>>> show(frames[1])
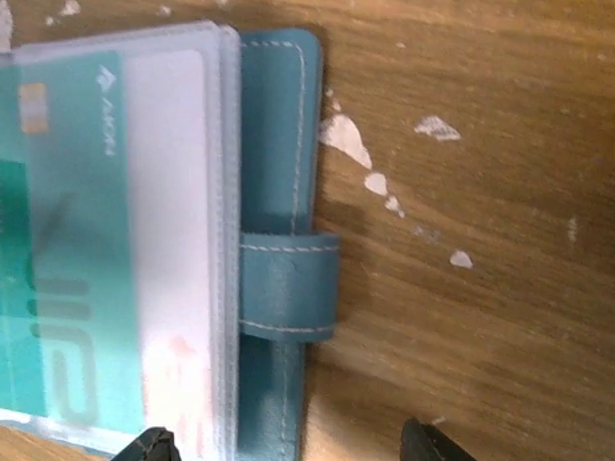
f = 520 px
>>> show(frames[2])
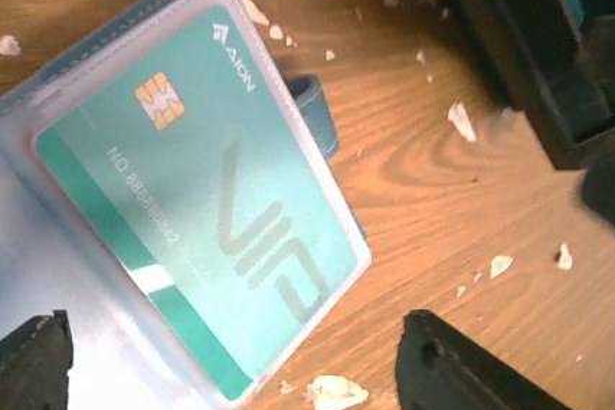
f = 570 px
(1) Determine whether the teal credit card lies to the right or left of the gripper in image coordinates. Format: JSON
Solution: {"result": "left"}
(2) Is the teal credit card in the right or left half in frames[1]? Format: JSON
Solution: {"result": "left"}
